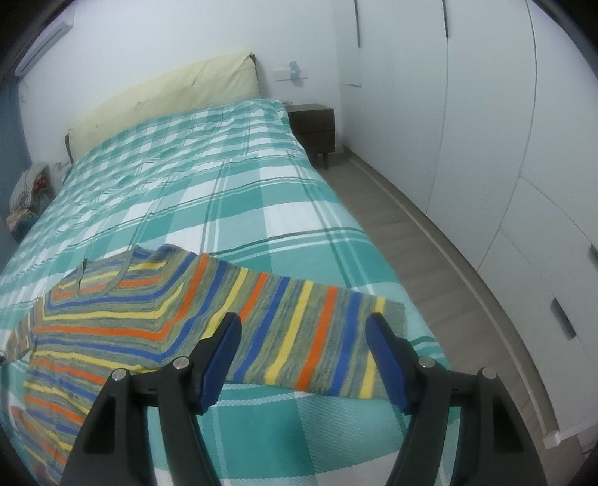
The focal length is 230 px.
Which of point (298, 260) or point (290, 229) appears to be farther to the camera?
point (290, 229)

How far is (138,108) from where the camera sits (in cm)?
99.9

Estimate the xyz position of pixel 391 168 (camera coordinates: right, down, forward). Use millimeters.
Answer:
(529, -517, 1200)

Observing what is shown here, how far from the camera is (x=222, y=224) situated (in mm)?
334

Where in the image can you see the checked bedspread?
(224, 194)

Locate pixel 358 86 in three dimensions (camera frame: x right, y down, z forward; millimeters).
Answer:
(377, -1131, 1189)

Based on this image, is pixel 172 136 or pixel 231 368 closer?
pixel 231 368

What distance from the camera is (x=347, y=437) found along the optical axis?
0.14 m

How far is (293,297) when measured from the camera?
234 millimetres

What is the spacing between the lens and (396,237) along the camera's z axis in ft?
3.41

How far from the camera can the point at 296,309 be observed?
0.738 ft

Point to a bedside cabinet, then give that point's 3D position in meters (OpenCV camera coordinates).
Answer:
[314,123], at (0.082, -0.856, 1.305)

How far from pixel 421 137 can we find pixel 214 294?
108.0 centimetres

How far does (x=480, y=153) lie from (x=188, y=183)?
3.095 ft

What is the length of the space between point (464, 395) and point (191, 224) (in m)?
0.40

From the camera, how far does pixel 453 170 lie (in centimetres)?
74.4

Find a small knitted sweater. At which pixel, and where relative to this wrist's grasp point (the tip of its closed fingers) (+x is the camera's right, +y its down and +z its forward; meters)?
(112, 322), offset (-0.263, 0.055, 0.097)

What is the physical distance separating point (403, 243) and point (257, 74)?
152.1 cm

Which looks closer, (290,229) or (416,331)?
(416,331)

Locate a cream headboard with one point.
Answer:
(168, 101)

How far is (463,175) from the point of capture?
0.70 metres
